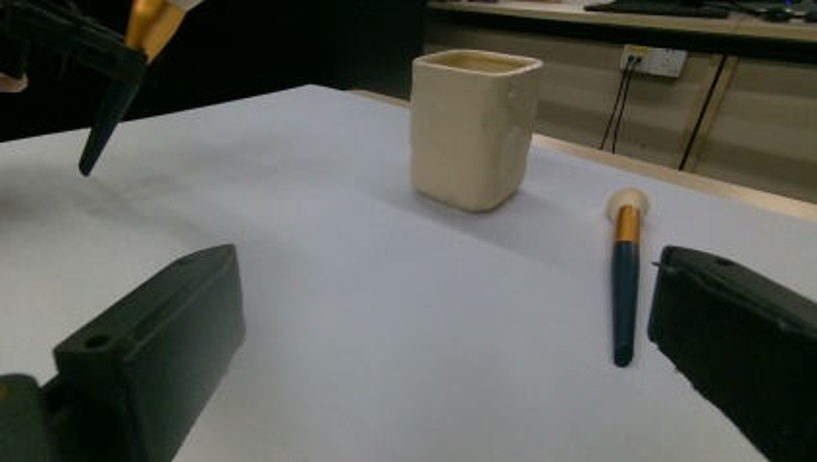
width across the cup near 474,87 - 95 mm
distance camera to the cup near 474,87 - 280 mm
